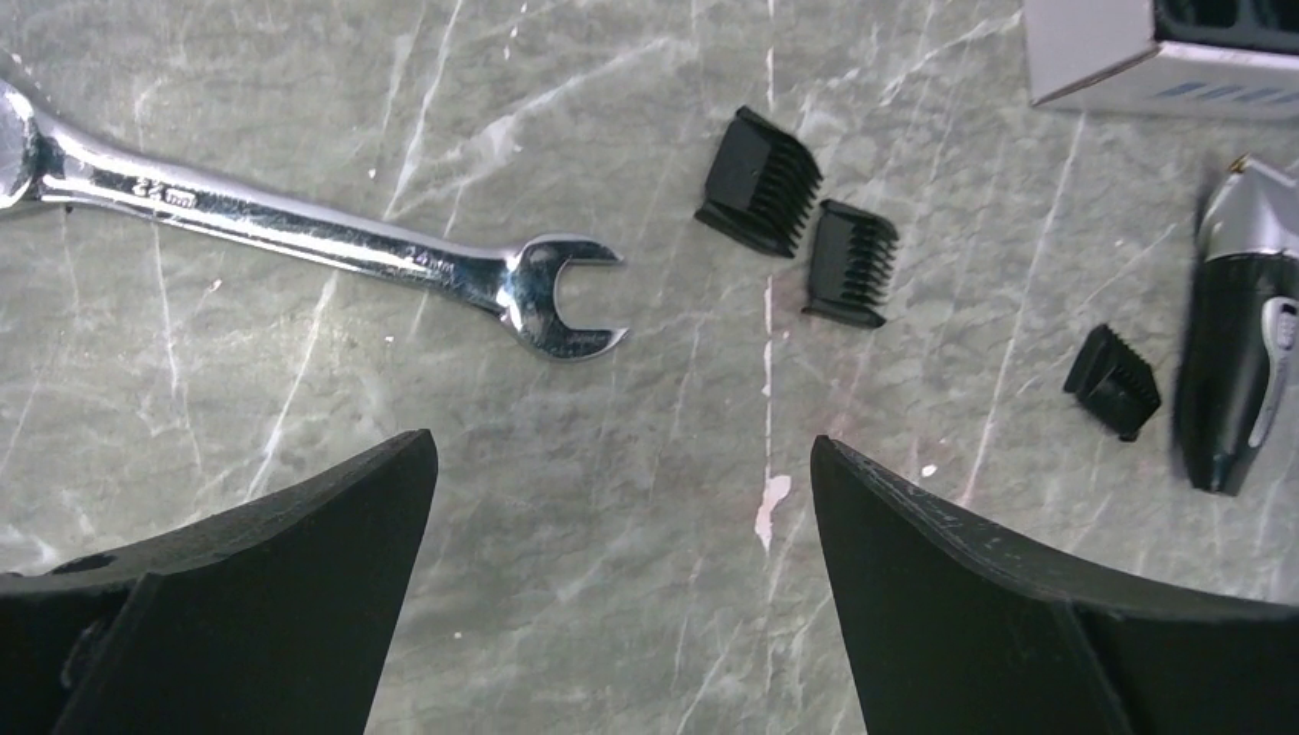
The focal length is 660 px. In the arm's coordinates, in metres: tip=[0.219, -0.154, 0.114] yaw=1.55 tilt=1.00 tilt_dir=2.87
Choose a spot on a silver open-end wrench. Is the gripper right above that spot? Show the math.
Silver open-end wrench: pixel (65, 167)
Where the gripper would land: (529, 435)
Error right in the picture ≈ -0.142 m
Error up in the picture ≈ 0.078 m
Picture right, in the arm's axes = (cos(yaw), sin(yaw)) = (cos(1.55), sin(1.55)) = (0.021, 1.000)
Picture up, in the arm's axes = (-sin(yaw), cos(yaw)) = (-1.000, 0.021)
Move = error right × picture right + error up × picture up = -0.142 × (0.021, 1.000) + 0.078 × (-1.000, 0.021) = (-0.081, -0.140) m
Target = tip + move = (0.219, -0.154) + (-0.081, -0.140) = (0.138, -0.294) m
Length of the move = √((-0.081)² + (-0.140)²) = 0.162 m
Lined up (within 0.02 m)? 0.162 ≥ 0.02, so no
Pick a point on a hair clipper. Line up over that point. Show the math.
Hair clipper: pixel (1247, 276)
Where the gripper would land: (529, 435)
Error right in the picture ≈ 0.357 m
Error up in the picture ≈ 0.083 m
Picture right, in the arm's axes = (cos(yaw), sin(yaw)) = (cos(1.55), sin(1.55)) = (0.021, 1.000)
Picture up, in the arm's axes = (-sin(yaw), cos(yaw)) = (-1.000, 0.021)
Move = error right × picture right + error up × picture up = 0.357 × (0.021, 1.000) + 0.083 × (-1.000, 0.021) = (-0.076, 0.359) m
Target = tip + move = (0.219, -0.154) + (-0.076, 0.359) = (0.143, 0.205) m
Length of the move = √((-0.076)² + 0.359²) = 0.367 m
Lined up already (within 0.02 m)? 0.367 ≥ 0.02, so no
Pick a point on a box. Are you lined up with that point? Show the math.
Box: pixel (1166, 57)
Where the gripper would land: (529, 435)
Error right in the picture ≈ 0.251 m
Error up in the picture ≈ 0.162 m
Picture right, in the arm's axes = (cos(yaw), sin(yaw)) = (cos(1.55), sin(1.55)) = (0.021, 1.000)
Picture up, in the arm's axes = (-sin(yaw), cos(yaw)) = (-1.000, 0.021)
Move = error right × picture right + error up × picture up = 0.251 × (0.021, 1.000) + 0.162 × (-1.000, 0.021) = (-0.157, 0.254) m
Target = tip + move = (0.219, -0.154) + (-0.157, 0.254) = (0.062, 0.100) m
Length of the move = √((-0.157)² + 0.254²) = 0.299 m
Lined up (within 0.02 m)? 0.299 ≥ 0.02, so no
